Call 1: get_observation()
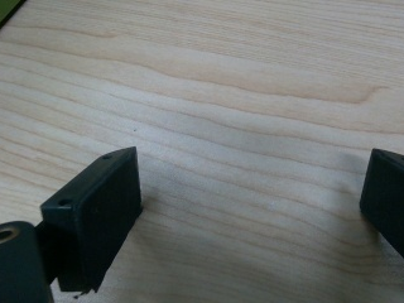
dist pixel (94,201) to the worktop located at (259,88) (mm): 89
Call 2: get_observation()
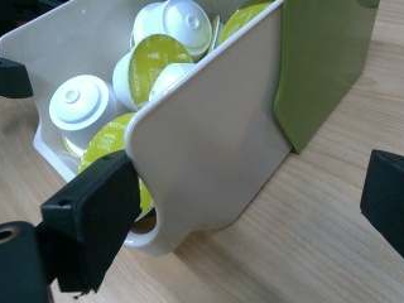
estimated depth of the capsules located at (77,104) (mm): 174
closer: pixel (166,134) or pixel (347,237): pixel (166,134)
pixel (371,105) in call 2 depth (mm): 214
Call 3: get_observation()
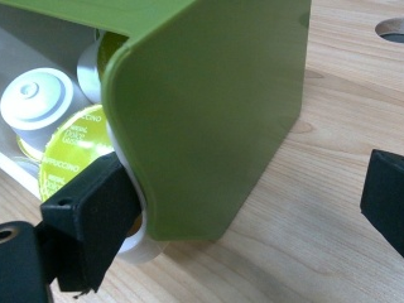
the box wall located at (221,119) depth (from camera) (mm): 113
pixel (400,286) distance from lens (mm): 129
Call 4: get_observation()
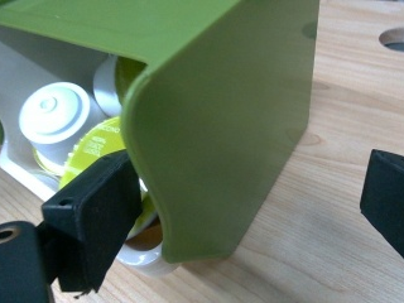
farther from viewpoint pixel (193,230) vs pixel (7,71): pixel (7,71)
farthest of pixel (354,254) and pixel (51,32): pixel (354,254)
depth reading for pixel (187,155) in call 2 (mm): 101
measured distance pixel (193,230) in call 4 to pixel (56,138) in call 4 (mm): 86
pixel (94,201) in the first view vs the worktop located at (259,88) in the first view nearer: pixel (94,201) in the first view
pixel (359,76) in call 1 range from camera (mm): 124
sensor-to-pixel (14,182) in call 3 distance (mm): 230
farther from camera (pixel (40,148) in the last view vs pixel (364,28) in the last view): pixel (364,28) in the last view
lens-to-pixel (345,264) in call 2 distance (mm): 144
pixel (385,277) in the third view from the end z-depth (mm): 135
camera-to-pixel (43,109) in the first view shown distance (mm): 127
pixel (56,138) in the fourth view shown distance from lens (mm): 143
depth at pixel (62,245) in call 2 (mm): 63
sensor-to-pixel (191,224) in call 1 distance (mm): 98
